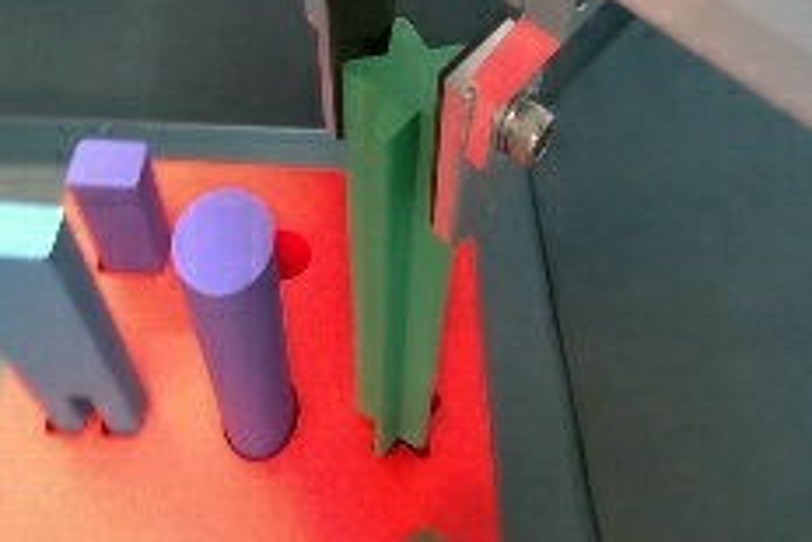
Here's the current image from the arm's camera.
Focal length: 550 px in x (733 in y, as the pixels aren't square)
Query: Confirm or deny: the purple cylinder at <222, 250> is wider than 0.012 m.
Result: Yes.
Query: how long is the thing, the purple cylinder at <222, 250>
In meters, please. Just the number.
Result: 0.101
